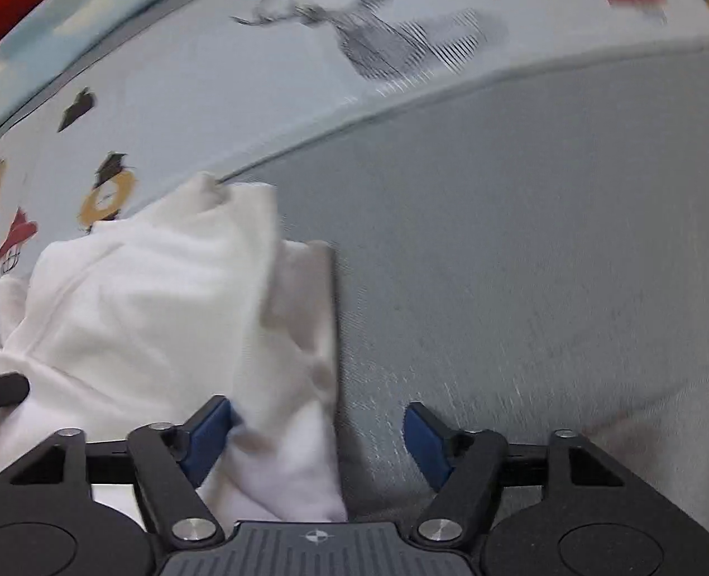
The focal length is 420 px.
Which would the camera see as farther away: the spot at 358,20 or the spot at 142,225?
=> spot at 358,20
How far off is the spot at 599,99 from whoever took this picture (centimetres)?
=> 20.5
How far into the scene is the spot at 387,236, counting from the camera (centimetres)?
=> 20.3
